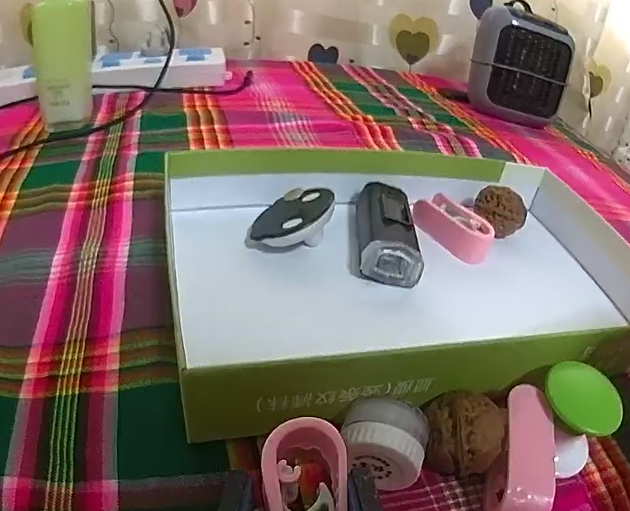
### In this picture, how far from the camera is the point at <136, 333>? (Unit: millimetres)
179 millimetres

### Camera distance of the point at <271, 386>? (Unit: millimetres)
134 millimetres

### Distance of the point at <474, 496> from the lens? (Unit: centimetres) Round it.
14 centimetres

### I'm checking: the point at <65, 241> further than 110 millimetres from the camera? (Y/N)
Y

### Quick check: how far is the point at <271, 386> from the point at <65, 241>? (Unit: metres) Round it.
0.15 metres

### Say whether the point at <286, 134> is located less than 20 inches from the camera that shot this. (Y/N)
Y

